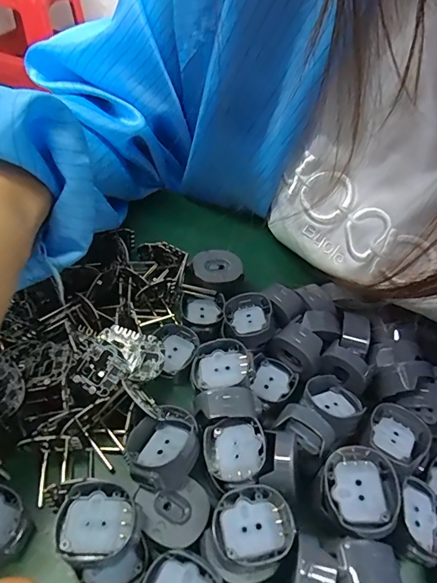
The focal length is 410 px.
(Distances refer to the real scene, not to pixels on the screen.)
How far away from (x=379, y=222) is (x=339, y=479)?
0.409 feet

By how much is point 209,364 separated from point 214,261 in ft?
0.218

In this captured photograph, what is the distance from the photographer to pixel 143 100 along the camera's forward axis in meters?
0.252

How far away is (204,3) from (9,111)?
4.95 inches

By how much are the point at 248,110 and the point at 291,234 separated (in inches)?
2.97

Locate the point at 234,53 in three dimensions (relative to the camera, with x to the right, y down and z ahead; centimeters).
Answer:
(0.8, -11.7, 20.4)

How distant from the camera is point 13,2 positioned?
1.522 meters

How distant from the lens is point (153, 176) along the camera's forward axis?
301 millimetres

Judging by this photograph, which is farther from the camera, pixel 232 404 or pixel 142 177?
pixel 142 177

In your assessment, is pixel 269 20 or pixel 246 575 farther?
pixel 269 20

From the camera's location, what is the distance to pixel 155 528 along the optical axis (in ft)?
0.494

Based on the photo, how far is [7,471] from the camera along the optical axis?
6.52 inches

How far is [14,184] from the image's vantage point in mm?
156

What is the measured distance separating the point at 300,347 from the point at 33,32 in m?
1.875

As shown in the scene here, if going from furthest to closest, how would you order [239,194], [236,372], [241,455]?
[239,194], [236,372], [241,455]

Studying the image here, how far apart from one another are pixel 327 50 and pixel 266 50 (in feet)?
0.101

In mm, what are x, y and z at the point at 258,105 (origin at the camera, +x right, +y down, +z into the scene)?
(21, -99, 220)

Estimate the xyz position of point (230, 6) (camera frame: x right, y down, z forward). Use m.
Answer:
(0.006, -0.130, 0.189)

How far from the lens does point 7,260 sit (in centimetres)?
13.9

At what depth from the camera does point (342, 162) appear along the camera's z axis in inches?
8.53

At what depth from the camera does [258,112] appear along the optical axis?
223mm

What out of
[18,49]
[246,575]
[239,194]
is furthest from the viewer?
[18,49]

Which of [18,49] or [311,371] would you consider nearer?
[311,371]
